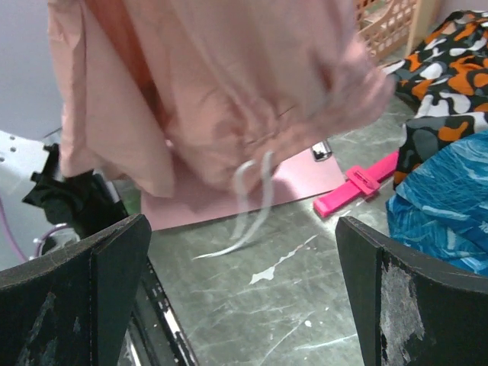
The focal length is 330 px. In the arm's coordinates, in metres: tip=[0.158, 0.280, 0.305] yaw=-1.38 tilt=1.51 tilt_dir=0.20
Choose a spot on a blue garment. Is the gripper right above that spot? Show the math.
Blue garment: at (479, 207)
Spot straight below the gripper: (299, 345)
Offset right in the image ≈ 0.194 m
Offset up in the image ≈ 0.098 m
Image right, in the arm's axes = (cos(yaw), sin(yaw)) = (cos(-1.38), sin(-1.38)) = (0.190, -0.982)
Image up, in the arm's axes = (-sin(yaw), cos(yaw)) = (0.982, 0.190)
Move = offset right × image right + offset up × image up = 0.194 × (0.190, -0.982) + 0.098 × (0.982, 0.190) = (0.133, -0.172) m
Target = tip + move = (0.158, 0.280) + (0.133, -0.172) = (0.291, 0.108) m
Distance to move = √(0.133² + (-0.172)²) = 0.217 m
Lined up (within 0.02 m)? 0.217 ≥ 0.02, so no
